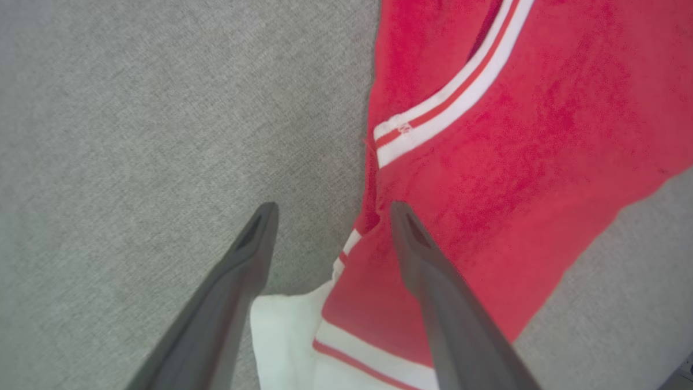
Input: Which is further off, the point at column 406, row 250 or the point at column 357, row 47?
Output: point at column 357, row 47
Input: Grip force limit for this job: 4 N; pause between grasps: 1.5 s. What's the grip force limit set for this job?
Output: 4 N
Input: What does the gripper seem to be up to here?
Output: Handling or folding cloth
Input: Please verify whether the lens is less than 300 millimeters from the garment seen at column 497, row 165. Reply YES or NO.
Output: YES
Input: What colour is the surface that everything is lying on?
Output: The surface is grey.
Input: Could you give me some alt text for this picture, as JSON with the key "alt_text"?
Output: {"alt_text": "Two gripper fingers reaching over a red fabric item with white stripes on a grey surface"}
